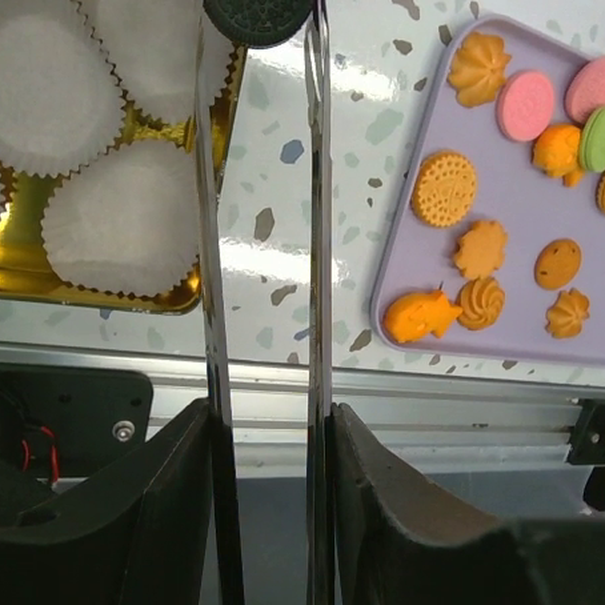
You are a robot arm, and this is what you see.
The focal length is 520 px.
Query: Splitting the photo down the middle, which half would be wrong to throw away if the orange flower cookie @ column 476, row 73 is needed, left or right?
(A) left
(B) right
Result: B
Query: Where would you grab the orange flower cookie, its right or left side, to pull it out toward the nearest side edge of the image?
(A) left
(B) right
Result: B
